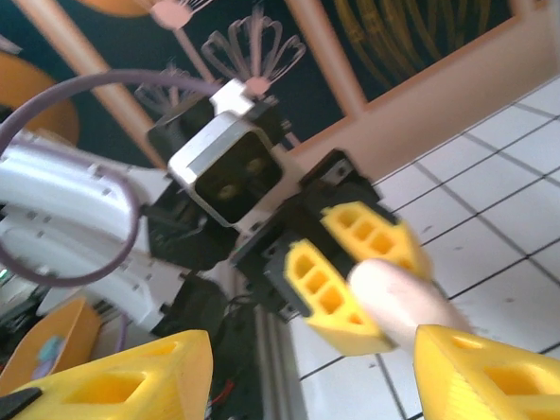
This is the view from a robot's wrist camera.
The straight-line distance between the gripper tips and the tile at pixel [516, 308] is 36.4 cm.
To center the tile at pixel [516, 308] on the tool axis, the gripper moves 21.5 cm to the right and 18.7 cm down.
